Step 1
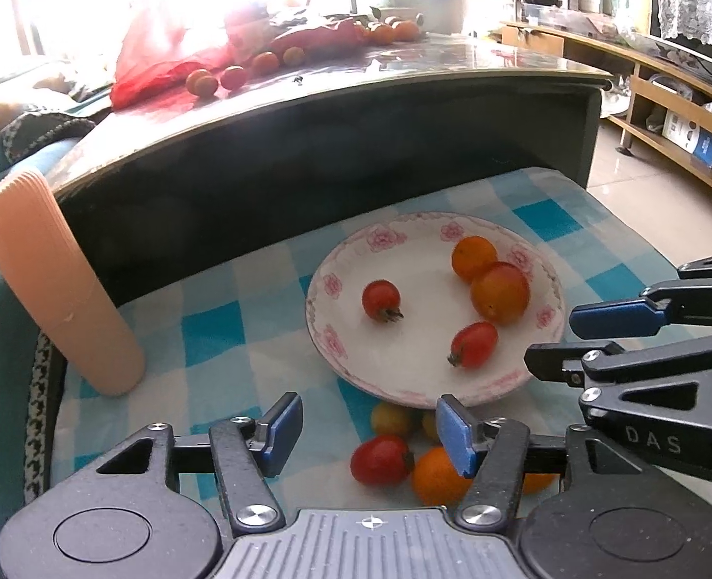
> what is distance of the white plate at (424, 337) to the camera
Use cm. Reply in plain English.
I'd say 26.4 centimetres.
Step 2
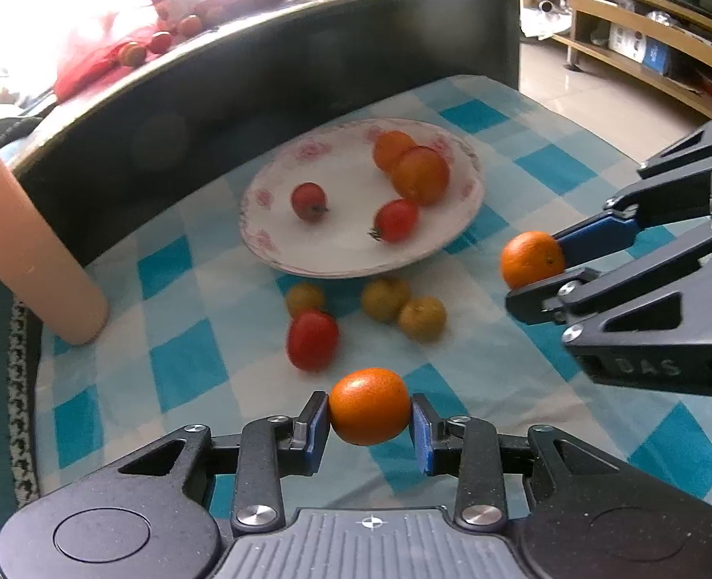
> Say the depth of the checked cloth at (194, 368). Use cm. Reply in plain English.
It's about 23.8 centimetres away.
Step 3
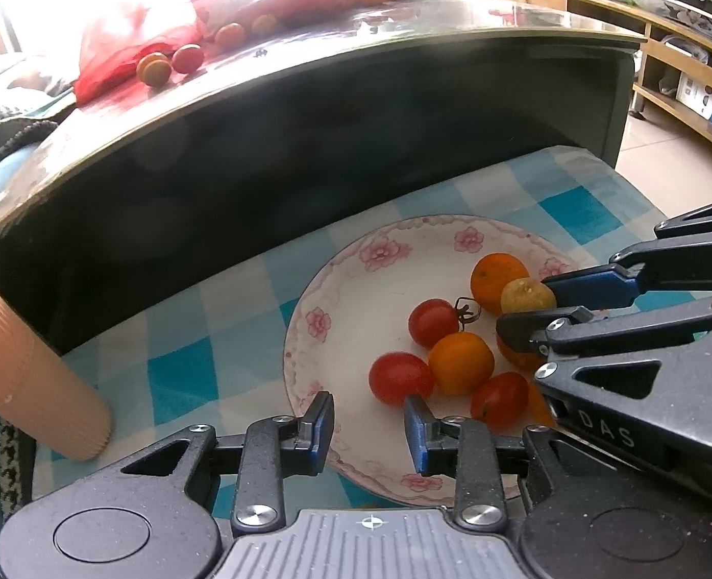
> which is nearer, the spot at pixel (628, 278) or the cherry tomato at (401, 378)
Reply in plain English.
The spot at pixel (628, 278) is the nearer one.
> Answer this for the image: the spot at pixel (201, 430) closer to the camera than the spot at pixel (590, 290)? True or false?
true
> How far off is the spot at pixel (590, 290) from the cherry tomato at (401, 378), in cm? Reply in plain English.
Roughly 9.8 centimetres in a straight line.
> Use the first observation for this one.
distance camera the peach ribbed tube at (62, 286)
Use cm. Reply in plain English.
Somewhere near 19.2 centimetres.
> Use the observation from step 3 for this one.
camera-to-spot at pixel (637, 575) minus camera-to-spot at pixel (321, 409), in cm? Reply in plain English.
My estimate is -9.1 centimetres.
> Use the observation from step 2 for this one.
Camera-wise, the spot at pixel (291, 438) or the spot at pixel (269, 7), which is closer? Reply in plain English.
The spot at pixel (291, 438) is the nearer one.
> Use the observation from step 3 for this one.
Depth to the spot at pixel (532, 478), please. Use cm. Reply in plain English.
7.7 centimetres from the camera.
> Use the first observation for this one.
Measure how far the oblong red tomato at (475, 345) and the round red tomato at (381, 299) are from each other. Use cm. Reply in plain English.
Roughly 7.3 centimetres in a straight line.
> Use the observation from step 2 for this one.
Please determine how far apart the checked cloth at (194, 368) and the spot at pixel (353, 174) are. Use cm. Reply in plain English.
Just about 19.9 centimetres.
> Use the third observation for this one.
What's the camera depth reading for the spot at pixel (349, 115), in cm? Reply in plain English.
Close to 23.7 centimetres.
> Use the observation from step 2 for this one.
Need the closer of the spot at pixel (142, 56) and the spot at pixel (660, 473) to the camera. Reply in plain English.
The spot at pixel (660, 473) is closest.
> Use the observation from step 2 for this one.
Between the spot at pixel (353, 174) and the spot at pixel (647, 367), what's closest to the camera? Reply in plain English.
The spot at pixel (647, 367) is nearer.
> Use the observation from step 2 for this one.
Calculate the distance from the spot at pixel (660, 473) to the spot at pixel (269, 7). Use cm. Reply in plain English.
Around 57.4 centimetres, point to point.
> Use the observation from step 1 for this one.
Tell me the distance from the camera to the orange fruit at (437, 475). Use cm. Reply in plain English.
Looks like 17.6 centimetres.
